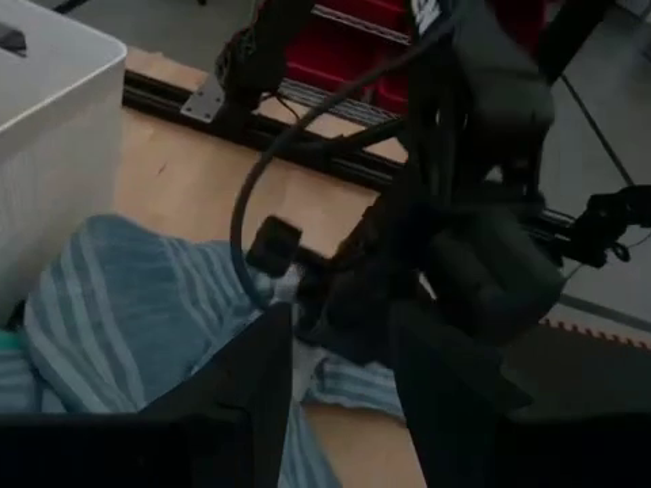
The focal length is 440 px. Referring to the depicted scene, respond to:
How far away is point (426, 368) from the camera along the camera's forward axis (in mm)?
82

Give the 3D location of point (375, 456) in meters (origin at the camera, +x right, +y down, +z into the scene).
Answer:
(0.047, 0.203, 0.419)

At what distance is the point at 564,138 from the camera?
3372 millimetres

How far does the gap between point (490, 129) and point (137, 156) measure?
503 mm

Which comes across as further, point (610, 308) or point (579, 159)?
point (579, 159)

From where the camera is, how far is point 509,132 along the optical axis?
248 millimetres

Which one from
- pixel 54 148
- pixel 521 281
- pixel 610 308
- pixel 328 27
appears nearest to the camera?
pixel 521 281

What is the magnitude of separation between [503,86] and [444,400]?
22.2cm

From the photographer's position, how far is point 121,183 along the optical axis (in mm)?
552

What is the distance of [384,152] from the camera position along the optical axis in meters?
0.79

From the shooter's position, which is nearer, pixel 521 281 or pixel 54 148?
pixel 521 281

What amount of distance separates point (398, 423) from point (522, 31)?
1.90 meters

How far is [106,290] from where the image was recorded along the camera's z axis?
31.4cm

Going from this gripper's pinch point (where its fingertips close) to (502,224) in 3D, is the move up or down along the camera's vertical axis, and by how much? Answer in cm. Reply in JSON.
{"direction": "up", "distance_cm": 3.2}

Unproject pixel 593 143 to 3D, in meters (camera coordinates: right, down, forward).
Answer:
(2.079, -0.787, 3.507)

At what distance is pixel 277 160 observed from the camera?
692mm

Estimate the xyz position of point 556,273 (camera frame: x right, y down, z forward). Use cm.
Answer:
(12.8, 1.6, 24.9)

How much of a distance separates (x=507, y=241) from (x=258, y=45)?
1.428 feet

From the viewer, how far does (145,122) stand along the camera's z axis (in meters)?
0.65

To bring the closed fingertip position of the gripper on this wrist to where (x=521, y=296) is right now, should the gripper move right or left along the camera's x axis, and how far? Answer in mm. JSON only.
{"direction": "right", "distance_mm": 102}

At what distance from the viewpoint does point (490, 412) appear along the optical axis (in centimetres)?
6.1

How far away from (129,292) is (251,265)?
3.73 inches

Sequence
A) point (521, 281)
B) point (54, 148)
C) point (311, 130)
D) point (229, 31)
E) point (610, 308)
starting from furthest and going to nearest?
1. point (229, 31)
2. point (610, 308)
3. point (311, 130)
4. point (54, 148)
5. point (521, 281)

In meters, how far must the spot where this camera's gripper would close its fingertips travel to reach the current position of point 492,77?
0.20

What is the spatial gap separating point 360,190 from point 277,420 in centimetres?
63.9

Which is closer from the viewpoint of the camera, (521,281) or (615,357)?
(521,281)

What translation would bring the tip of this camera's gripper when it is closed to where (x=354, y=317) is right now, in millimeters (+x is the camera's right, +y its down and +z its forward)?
(15, 31, 195)
